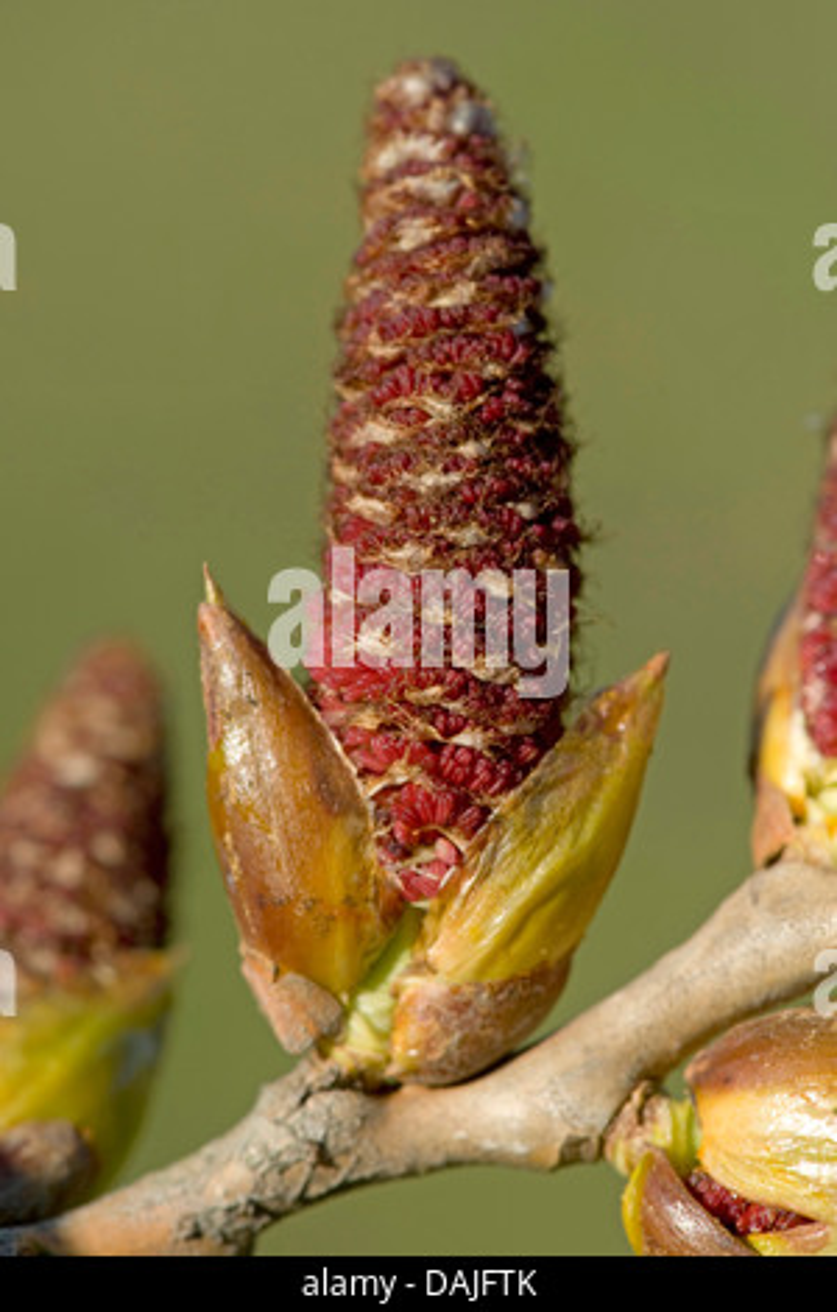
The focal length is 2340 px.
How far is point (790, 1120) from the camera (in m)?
0.08
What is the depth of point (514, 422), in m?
0.08
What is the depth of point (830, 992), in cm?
8.1
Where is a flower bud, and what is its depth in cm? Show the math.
Position in the image: (403, 746)
Opposite edges: (403, 1073), (453, 68)
Size in the image = sqrt((453 - 403)^2 + (1073 - 68)^2) = 1006 px
True size: about 3.4 cm
Depth = focal length * true size / size in the image = 2340 * 3.4 / 1006 = 7.9 cm
